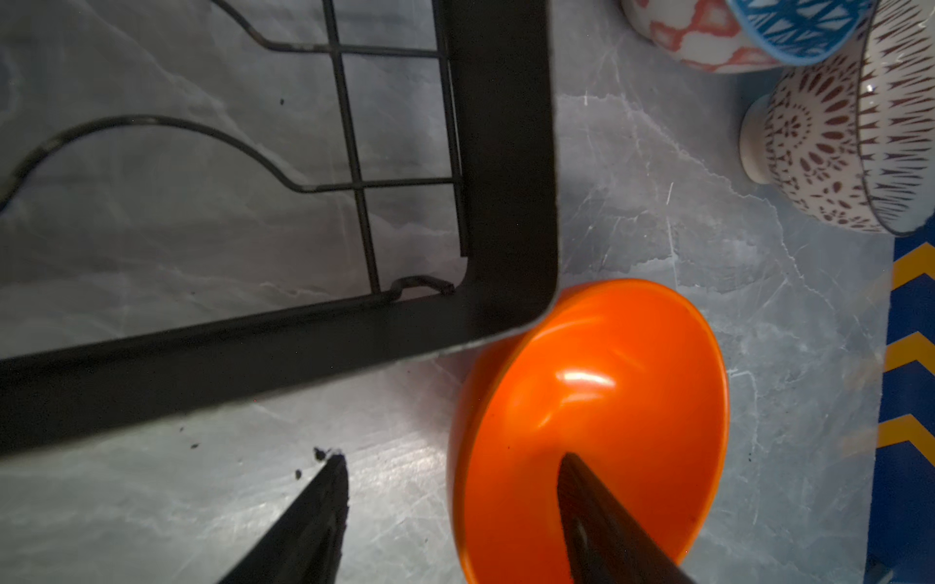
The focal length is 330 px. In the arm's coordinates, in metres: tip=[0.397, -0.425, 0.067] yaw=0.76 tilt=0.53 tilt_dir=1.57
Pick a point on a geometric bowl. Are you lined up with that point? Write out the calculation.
Geometric bowl: pixel (692, 36)
Spot straight below the gripper: (453, 475)
Error right in the picture ≈ 0.098 m
Error up in the picture ≈ 0.135 m
Picture right, in the arm's axes = (cos(yaw), sin(yaw)) = (cos(0.76), sin(0.76)) = (0.725, 0.689)
Picture up, in the arm's axes = (-sin(yaw), cos(yaw)) = (-0.689, 0.725)
Move = error right × picture right + error up × picture up = 0.098 × (0.725, 0.689) + 0.135 × (-0.689, 0.725) = (-0.022, 0.165) m
Goal = tip + move = (0.397, -0.425) + (-0.022, 0.165) = (0.375, -0.260) m
Length of the move = √((-0.022)² + 0.165²) = 0.166 m
Lined up (within 0.02 m)? 0.166 ≥ 0.02, so no
